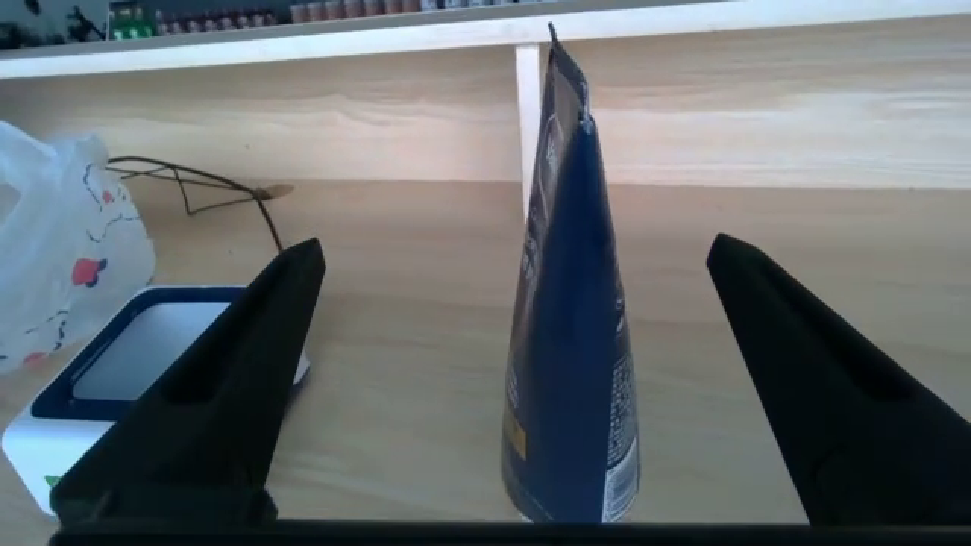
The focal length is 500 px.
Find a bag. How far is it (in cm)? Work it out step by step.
Position in the image: (76, 243)
Edges: (77, 140), (77, 340)
Apparent size = 340 − 140 = 200 px
Actual size ≈ 16.7 cm
Distance from the camera = focal length × actual size / apparent size = 500 × 16.7 / 200 = 41.8 cm
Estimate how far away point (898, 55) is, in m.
0.383
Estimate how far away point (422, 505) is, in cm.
24.4
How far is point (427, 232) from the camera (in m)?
0.485
